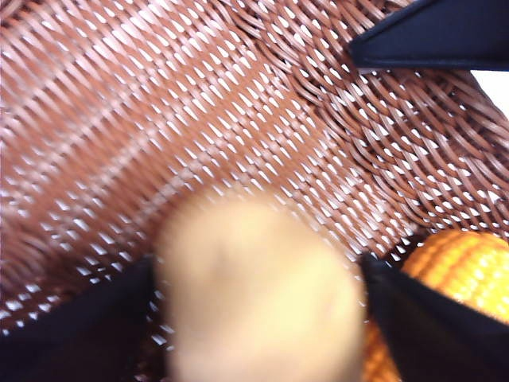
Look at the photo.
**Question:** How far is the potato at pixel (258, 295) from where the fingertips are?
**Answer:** 0.024 meters

